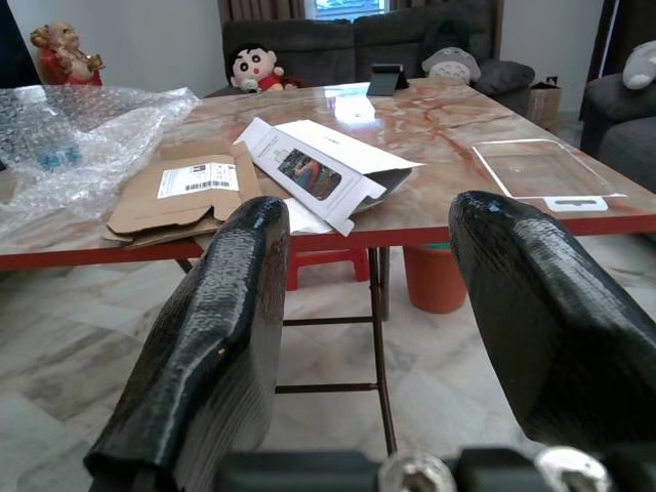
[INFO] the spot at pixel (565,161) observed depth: 491 millimeters
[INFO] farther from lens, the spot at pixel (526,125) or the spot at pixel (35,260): the spot at pixel (526,125)
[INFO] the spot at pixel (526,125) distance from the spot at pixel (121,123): 586 millimeters
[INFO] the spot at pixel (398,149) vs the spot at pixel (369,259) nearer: the spot at pixel (398,149)
